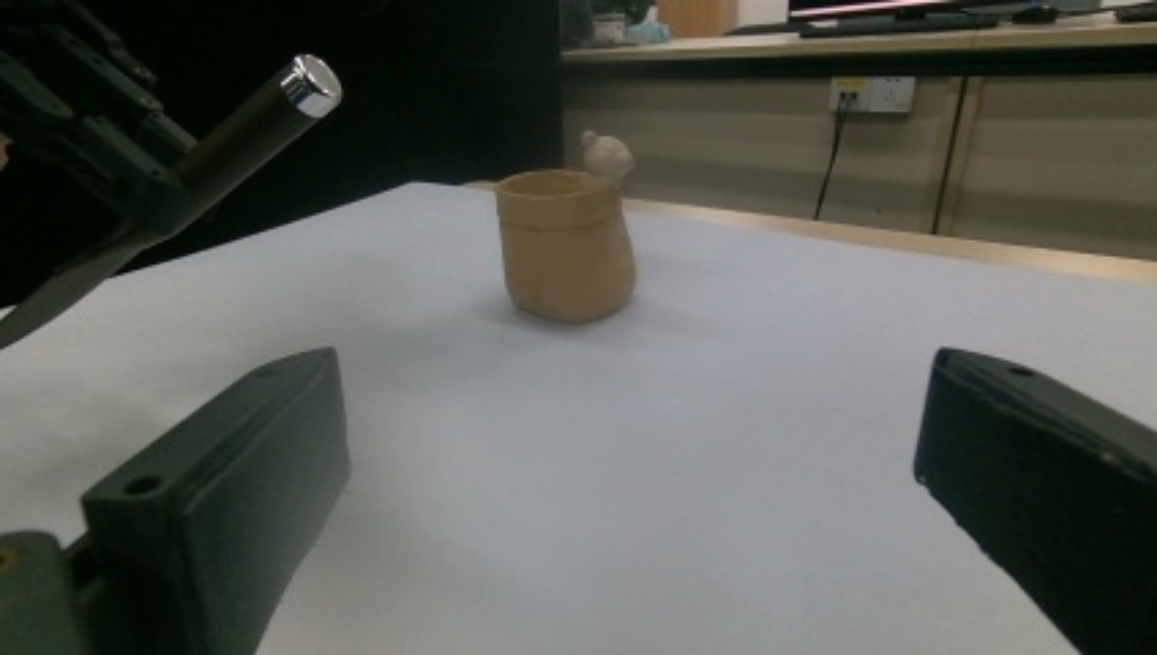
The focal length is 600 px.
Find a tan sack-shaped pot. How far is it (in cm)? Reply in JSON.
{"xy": [568, 257], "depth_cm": 34.1}
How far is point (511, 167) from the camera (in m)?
1.539
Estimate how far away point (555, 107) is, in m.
1.530
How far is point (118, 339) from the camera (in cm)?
40.0
